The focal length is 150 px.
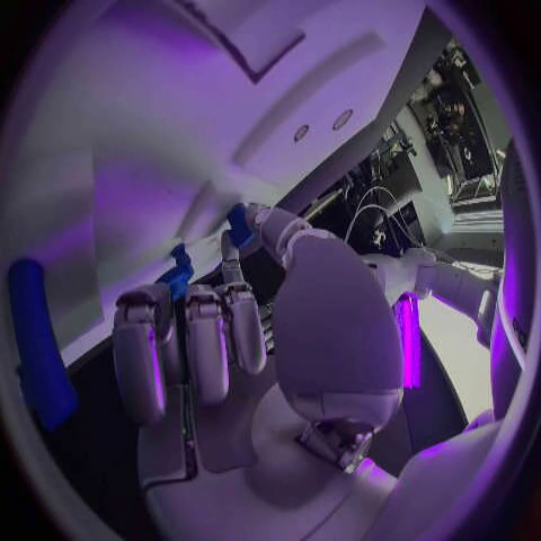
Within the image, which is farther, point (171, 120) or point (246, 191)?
point (246, 191)

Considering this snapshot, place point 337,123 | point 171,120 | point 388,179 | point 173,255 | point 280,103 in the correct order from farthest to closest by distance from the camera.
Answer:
point 388,179 > point 173,255 > point 337,123 > point 280,103 > point 171,120

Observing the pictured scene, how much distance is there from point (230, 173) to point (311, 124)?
0.204ft

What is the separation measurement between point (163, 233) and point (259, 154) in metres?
0.079

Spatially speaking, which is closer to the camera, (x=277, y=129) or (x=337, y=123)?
(x=277, y=129)

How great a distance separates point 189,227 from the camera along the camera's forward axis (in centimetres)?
10.3

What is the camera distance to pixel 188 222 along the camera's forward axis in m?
0.101

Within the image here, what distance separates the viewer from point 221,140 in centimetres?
6.4

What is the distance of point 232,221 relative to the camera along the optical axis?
0.129 metres

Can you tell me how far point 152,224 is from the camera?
0.251ft

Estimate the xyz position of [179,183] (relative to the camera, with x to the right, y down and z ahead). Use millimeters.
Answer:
(-46, -37, 68)

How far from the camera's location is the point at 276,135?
0.249 feet

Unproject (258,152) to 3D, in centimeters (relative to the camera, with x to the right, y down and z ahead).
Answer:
(-0.4, -5.6, 8.1)

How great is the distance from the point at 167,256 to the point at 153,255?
0.021 metres

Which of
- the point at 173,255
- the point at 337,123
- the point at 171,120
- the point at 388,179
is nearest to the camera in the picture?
the point at 171,120

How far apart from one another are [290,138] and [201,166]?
0.059 metres

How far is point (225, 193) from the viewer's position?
0.109 meters

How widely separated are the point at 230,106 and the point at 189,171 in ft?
0.110

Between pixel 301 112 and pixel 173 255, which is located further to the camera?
pixel 173 255

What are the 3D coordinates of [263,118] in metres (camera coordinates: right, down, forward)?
(-0.001, -0.065, 0.067)

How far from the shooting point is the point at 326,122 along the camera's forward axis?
8.9cm

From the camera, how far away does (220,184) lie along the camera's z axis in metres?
0.095

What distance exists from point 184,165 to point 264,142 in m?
0.045
